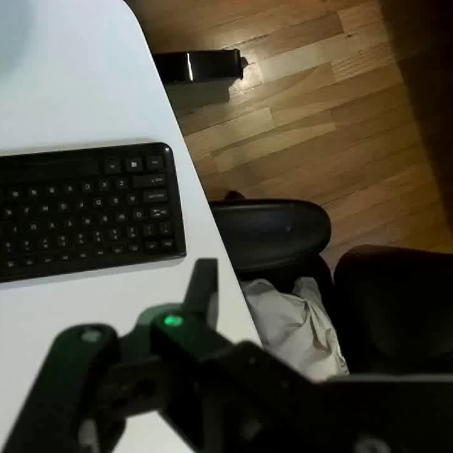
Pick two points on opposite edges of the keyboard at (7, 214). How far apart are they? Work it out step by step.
True span ≈ 13.7 cm
Endpoints: (0, 156), (16, 279)
Span in the image = sqrt((16 - 0)^2 + (279 - 156)^2) = 124 px
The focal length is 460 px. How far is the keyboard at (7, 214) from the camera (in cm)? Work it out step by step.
Distance = focal length * true span / span in the image = 460 * 13.7 / 124 = 50.8 cm
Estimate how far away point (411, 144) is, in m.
1.388
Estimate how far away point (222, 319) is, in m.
0.580
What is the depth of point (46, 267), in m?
0.517
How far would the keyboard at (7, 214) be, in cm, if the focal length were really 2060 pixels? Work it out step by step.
Distance = focal length * true span / span in the image = 2060 * 13.7 / 124 = 227.6 cm
